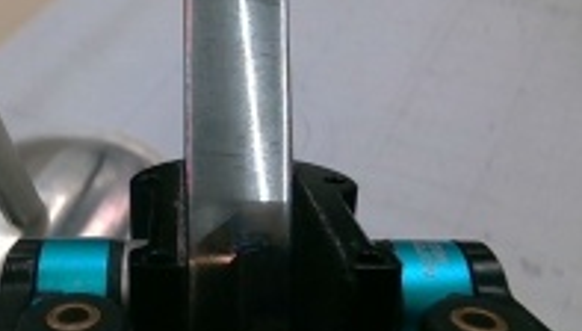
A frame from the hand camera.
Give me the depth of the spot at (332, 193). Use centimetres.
9.5 centimetres
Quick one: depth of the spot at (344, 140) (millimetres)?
338 millimetres
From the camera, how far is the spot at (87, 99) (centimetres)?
37.0 centimetres
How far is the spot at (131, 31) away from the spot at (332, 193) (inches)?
13.9 inches
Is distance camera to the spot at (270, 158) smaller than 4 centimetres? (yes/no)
no
